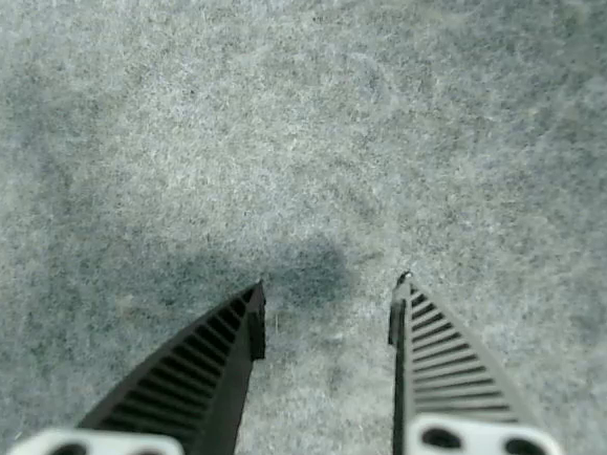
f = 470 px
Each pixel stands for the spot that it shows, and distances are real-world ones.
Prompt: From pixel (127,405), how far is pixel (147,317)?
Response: 7.7 cm

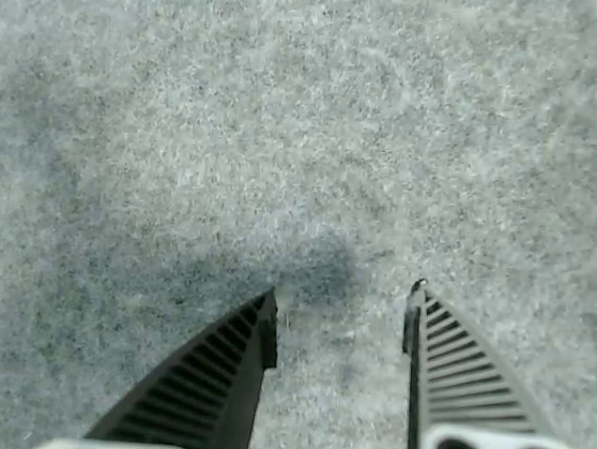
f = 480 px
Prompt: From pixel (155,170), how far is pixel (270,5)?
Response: 6.7 cm

